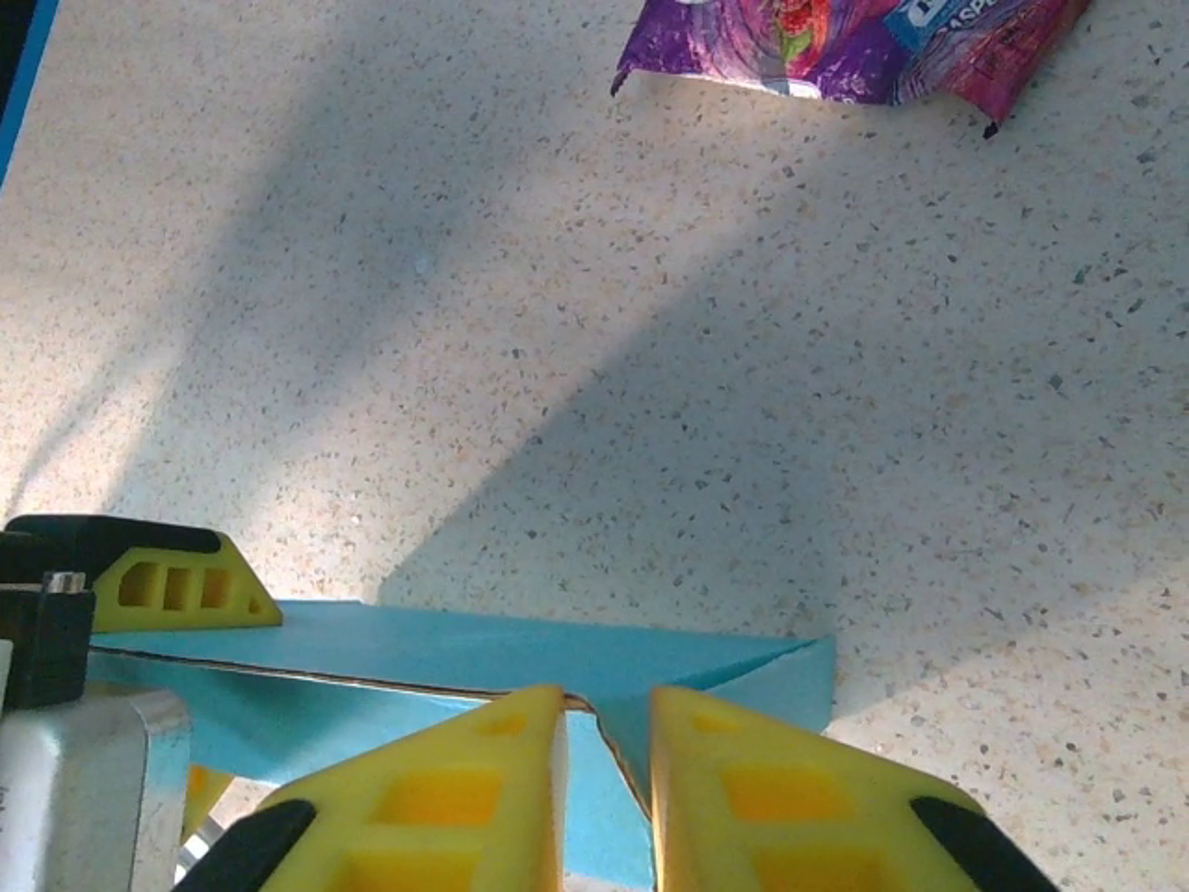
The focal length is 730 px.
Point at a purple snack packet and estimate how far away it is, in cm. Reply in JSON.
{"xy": [848, 51], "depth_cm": 23.1}
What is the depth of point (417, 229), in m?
0.336
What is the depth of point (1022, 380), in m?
0.211
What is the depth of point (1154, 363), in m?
0.196
